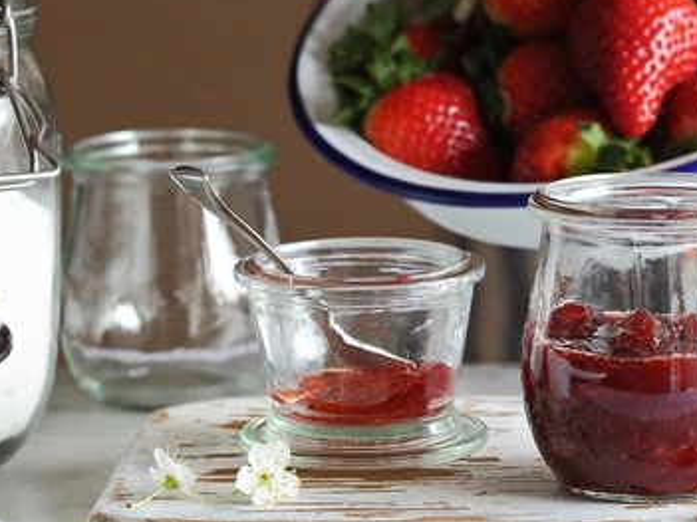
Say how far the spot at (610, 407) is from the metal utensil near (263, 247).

Around 121 millimetres.

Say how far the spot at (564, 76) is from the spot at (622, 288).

Around 196 millimetres.

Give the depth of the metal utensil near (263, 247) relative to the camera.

Around 748 millimetres.

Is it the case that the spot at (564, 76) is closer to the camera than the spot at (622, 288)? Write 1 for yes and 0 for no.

0

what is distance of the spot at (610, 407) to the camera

Around 679 millimetres.

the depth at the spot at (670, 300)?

Around 688 millimetres.

